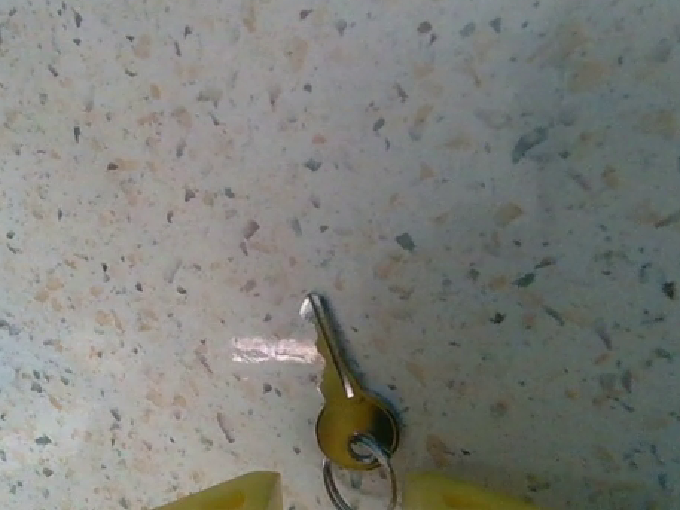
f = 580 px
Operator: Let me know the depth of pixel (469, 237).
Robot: ~8.2 cm
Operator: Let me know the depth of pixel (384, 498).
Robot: ~9.9 cm
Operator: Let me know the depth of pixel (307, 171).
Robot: ~8.9 cm
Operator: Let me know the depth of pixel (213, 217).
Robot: ~9.7 cm
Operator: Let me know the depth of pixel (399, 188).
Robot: ~8.4 cm
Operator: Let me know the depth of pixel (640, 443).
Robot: ~8.0 cm
